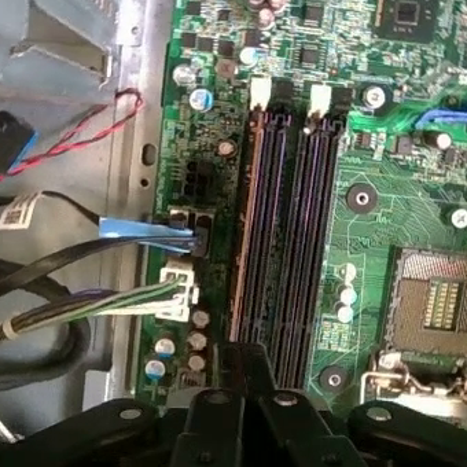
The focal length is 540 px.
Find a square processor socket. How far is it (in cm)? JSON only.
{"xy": [442, 293], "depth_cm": 21.4}
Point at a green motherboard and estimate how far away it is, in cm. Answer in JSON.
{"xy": [400, 160], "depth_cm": 20.9}
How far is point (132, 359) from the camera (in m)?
0.226
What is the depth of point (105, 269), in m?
0.228
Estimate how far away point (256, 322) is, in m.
0.211
